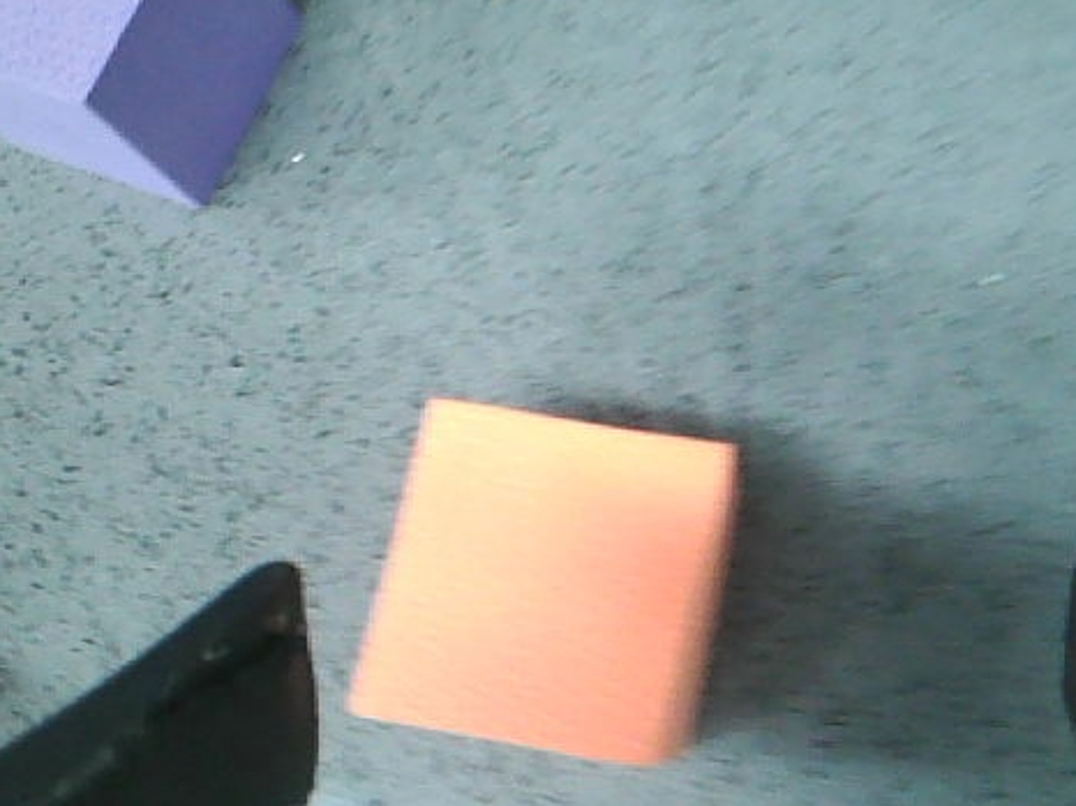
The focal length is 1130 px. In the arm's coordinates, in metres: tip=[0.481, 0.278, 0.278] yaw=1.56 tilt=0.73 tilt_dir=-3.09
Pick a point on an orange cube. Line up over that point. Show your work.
Orange cube: pixel (550, 590)
Spot straight below the gripper: (735, 704)
Gap right in the image: about -0.031 m
Gap up in the image: about 0.018 m
Image right, in the arm's axes = (cos(yaw), sin(yaw)) = (cos(1.56), sin(1.56)) = (0.011, 1.000)
Image up, in the arm's axes = (-sin(yaw), cos(yaw)) = (-1.000, 0.011)
Move = gap right * image right + gap up * image up = -0.031 * (0.011, 1.000) + 0.018 * (-1.000, 0.011) = (-0.018, -0.031) m
Goal = tip + move = (0.481, 0.278) + (-0.018, -0.031) = (0.463, 0.247) m
Distance to move = sqrt((-0.018)^2 + (-0.031)^2) = 0.036 m
Lined up before the move (within 0.02 m)? 0.036 >= 0.02, so no
